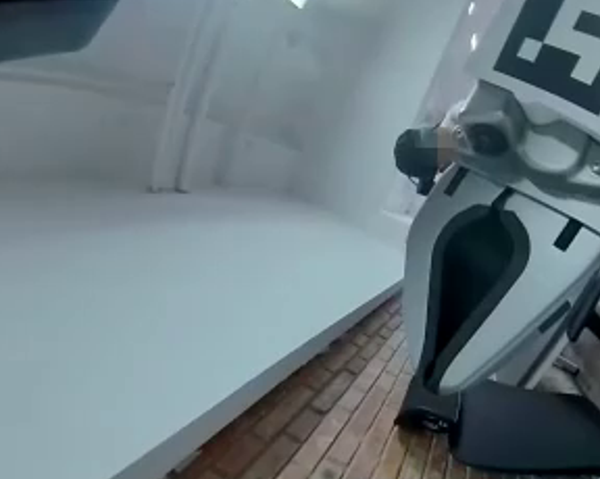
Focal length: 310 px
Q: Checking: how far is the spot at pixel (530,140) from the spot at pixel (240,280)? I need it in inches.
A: Around 36.3 inches.
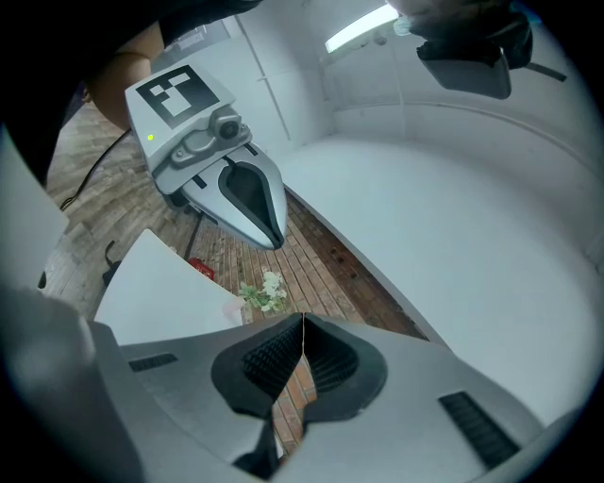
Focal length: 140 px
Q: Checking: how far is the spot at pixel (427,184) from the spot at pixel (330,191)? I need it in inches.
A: Around 23.9 inches.
